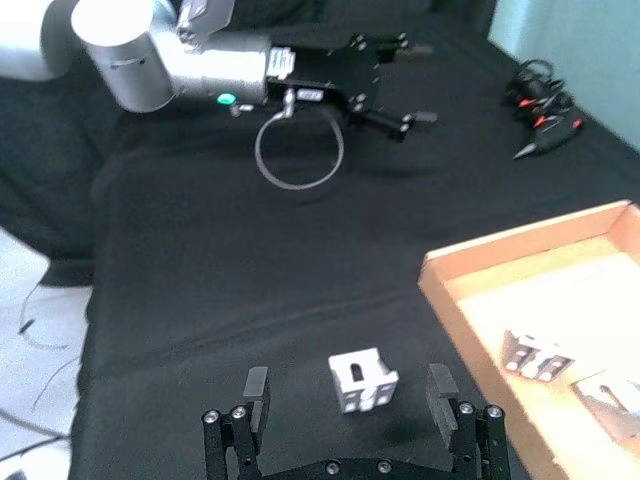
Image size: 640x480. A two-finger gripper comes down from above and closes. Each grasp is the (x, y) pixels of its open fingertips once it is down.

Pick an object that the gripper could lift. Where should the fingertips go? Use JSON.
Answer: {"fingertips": [[304, 401], [424, 399]]}

